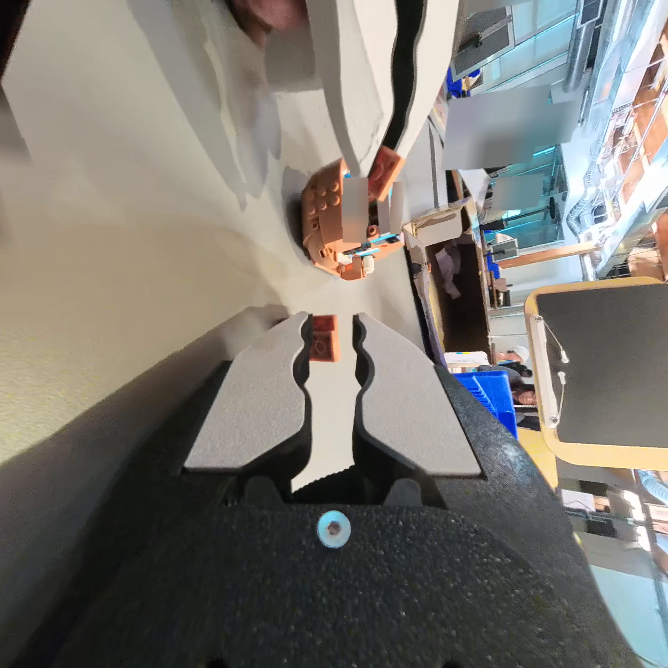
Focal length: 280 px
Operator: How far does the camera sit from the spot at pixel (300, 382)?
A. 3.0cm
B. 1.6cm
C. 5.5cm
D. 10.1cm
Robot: D
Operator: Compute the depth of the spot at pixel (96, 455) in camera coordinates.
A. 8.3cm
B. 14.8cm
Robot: A
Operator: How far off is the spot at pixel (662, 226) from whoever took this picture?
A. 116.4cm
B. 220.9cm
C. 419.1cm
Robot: C
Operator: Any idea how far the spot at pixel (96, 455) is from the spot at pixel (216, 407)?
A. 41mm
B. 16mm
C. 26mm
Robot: A
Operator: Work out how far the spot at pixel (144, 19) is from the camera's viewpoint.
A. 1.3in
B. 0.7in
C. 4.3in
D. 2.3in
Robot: C
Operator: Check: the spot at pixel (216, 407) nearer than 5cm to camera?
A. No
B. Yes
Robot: A
